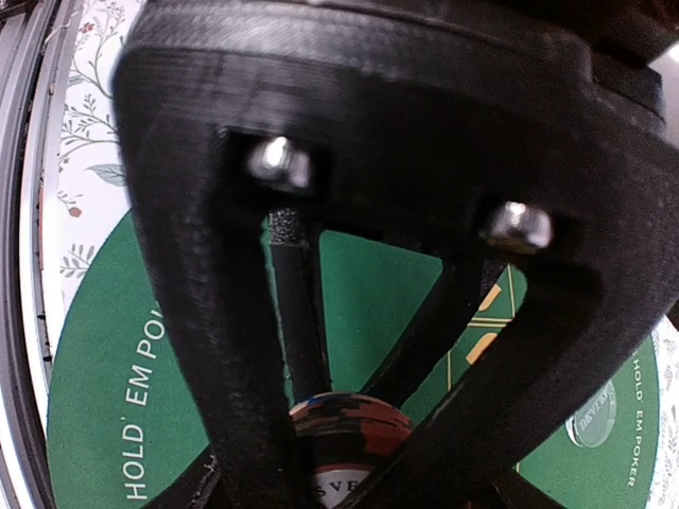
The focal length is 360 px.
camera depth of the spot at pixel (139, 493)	12.6 cm.
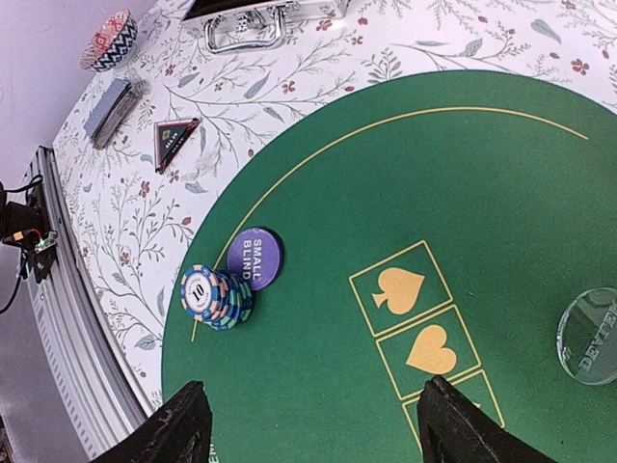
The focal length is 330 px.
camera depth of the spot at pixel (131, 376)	27.6 cm.
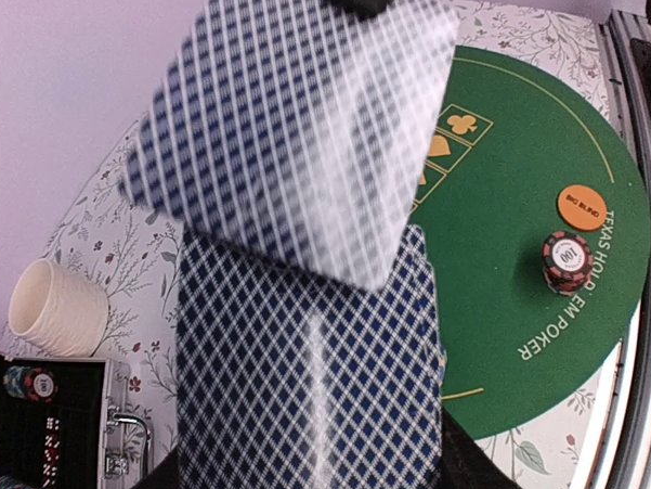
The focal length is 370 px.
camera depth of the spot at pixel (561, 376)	22.1 cm.
